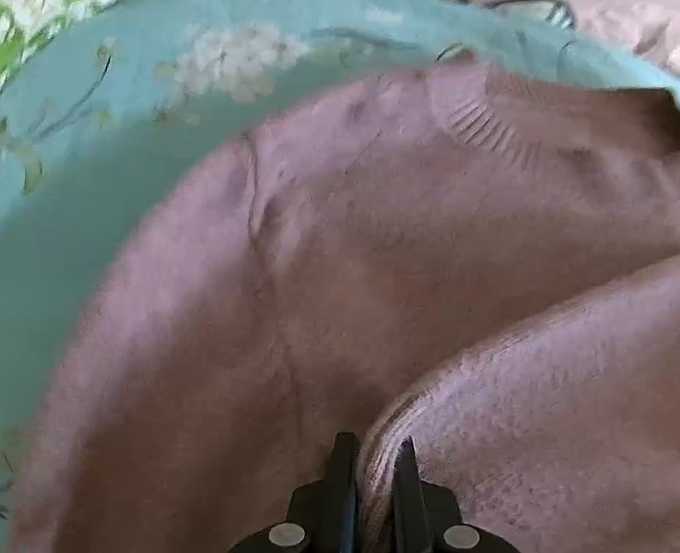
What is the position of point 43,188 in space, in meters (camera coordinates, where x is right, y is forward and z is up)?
(-0.138, 0.176, 0.045)

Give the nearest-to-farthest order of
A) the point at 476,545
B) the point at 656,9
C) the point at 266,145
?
the point at 476,545 < the point at 266,145 < the point at 656,9

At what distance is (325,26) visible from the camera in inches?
9.46

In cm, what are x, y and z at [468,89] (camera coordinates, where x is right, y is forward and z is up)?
(6.4, 21.5, 9.8)

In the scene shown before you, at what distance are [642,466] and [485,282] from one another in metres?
0.095

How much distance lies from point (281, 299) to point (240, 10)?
19.7cm

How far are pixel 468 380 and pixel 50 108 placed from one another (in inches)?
9.36

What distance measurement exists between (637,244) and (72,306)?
0.257m

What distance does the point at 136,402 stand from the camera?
0.439 feet

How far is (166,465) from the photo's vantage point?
125 mm

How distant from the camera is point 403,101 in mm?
200

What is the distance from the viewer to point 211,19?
234 mm

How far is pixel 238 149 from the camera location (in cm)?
17.0

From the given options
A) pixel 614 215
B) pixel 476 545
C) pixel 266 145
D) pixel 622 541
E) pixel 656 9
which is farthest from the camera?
pixel 656 9

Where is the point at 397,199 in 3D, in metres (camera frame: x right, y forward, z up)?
(0.023, 0.187, 0.032)

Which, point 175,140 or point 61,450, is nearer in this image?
point 61,450

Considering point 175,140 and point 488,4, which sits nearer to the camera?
point 175,140

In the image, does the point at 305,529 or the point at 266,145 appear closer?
the point at 305,529

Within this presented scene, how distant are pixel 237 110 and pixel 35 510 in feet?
0.619

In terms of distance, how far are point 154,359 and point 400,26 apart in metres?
0.236

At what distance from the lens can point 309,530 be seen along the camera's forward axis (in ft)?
0.257

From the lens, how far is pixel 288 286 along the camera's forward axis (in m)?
0.161

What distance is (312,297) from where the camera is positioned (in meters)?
0.159
